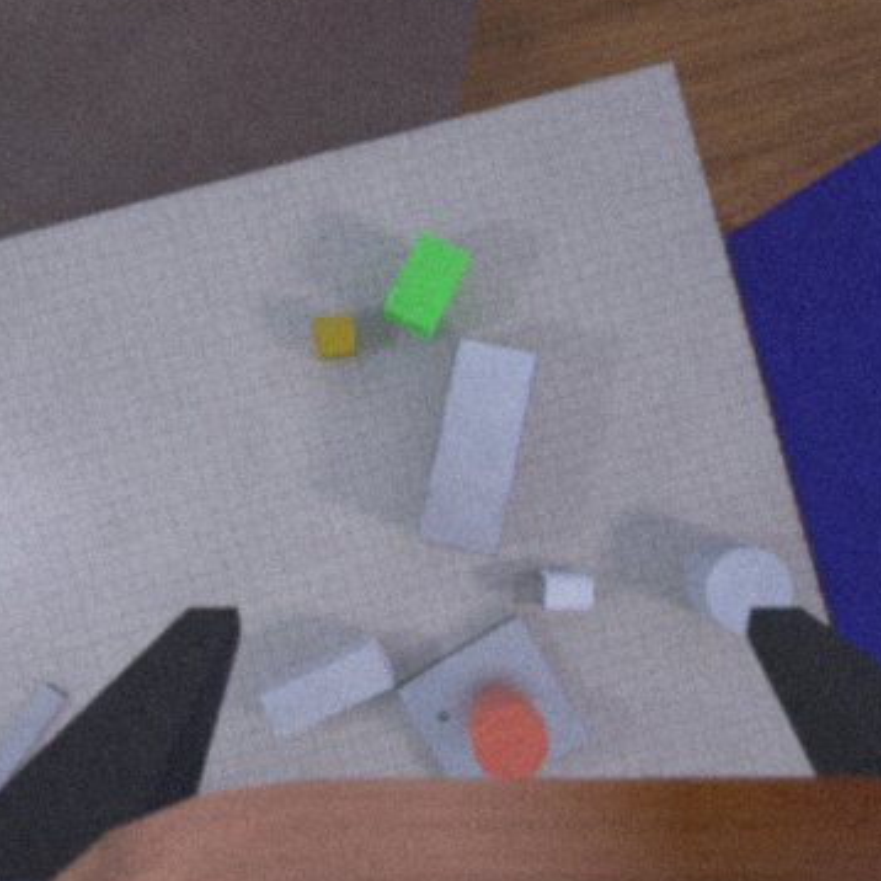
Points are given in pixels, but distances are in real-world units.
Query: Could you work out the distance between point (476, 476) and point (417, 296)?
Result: 8 centimetres
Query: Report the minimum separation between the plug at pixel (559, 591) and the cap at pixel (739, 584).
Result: 5 centimetres
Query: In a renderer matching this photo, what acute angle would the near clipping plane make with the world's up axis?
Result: 87°
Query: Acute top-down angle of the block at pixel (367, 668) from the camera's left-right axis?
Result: 24°
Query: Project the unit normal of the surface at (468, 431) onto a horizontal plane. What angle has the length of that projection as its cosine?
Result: 90°
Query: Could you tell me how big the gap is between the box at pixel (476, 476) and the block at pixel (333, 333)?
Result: 4 centimetres
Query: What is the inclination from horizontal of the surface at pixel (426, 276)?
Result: 0°
